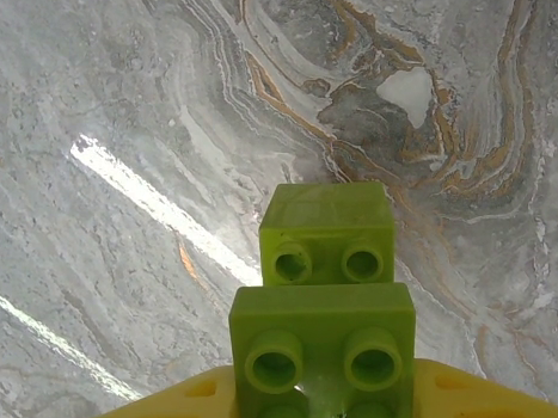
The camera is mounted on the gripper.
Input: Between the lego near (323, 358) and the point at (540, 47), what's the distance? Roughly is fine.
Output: approx. 14 cm
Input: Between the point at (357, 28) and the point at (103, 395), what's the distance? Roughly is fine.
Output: approx. 20 cm
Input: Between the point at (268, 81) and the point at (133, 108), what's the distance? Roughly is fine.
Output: approx. 5 cm
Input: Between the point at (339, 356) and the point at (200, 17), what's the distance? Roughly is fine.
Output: approx. 13 cm
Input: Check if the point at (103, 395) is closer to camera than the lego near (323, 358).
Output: no
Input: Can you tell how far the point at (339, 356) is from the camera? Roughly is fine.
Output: approx. 8 cm
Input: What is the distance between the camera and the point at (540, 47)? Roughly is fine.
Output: approx. 16 cm
